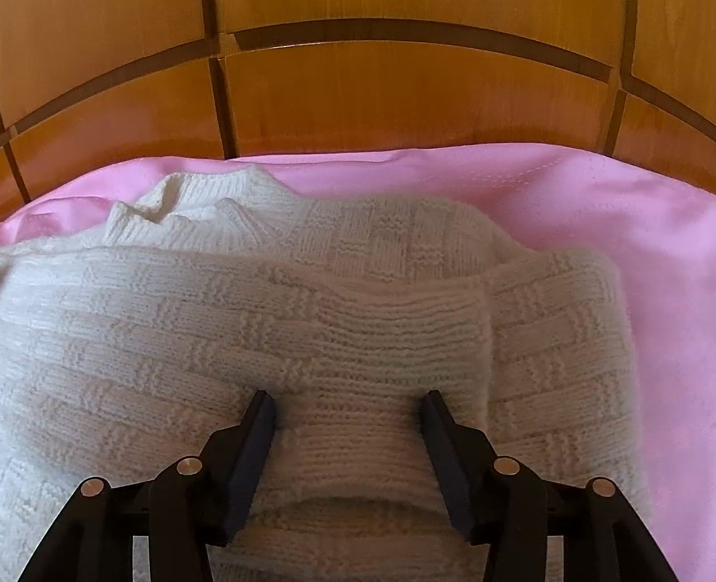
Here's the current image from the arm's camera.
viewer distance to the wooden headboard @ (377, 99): 27.1 cm
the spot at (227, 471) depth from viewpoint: 7.0 cm
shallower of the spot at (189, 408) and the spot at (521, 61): the spot at (189, 408)
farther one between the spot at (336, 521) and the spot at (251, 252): the spot at (251, 252)
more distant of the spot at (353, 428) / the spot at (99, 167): the spot at (99, 167)
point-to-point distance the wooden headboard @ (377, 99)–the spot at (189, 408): 27.7 cm
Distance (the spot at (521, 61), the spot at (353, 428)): 31.1 cm
